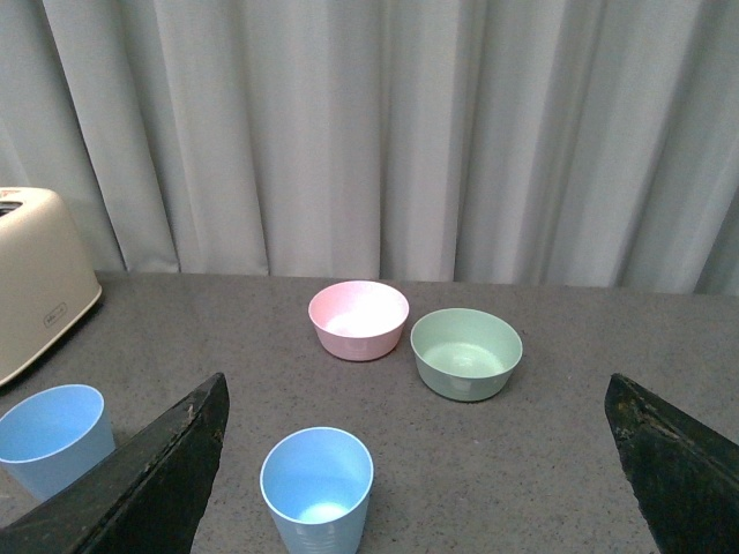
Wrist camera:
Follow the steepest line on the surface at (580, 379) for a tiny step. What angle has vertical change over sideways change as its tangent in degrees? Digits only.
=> 0
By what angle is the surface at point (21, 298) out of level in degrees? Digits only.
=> 88
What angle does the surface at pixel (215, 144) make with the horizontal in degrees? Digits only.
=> 85
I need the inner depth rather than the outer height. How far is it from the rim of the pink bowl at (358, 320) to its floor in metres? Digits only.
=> 0.04
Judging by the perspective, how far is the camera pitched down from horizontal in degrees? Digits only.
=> 29
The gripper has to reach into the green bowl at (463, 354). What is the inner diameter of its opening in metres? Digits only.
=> 0.11
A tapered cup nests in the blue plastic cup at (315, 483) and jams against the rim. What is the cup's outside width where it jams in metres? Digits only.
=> 0.07
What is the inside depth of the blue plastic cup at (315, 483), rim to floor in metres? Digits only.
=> 0.07
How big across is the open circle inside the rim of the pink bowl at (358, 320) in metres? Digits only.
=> 0.12
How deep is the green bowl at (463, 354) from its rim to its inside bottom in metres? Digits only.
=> 0.04
